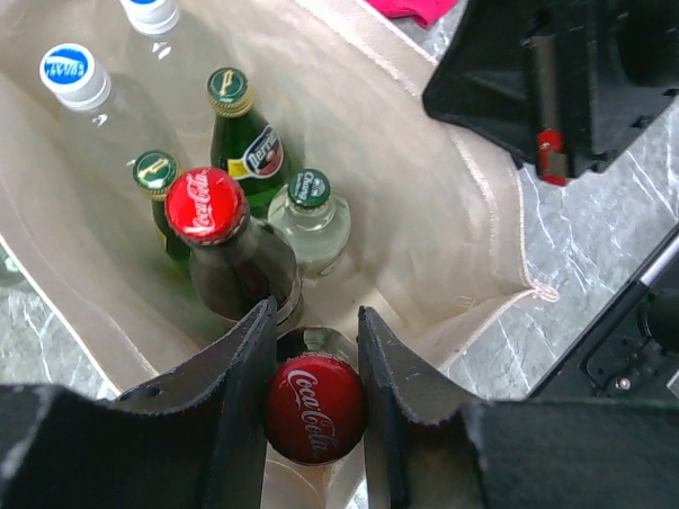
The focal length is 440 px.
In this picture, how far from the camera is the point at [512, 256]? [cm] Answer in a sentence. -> Seen from the camera, the point at [512, 256] lies at a depth of 19.4cm.
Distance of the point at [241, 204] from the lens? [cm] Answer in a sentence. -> The point at [241, 204] is at a depth of 15.7cm.
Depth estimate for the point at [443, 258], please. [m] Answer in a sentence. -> The point at [443, 258] sits 0.281m from the camera.
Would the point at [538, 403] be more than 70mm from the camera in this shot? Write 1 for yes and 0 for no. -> 0
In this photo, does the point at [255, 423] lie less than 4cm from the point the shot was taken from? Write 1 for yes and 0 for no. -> 0
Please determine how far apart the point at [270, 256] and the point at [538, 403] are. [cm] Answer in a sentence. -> Going straight from the point at [270, 256] to the point at [538, 403] covers 19.5cm.
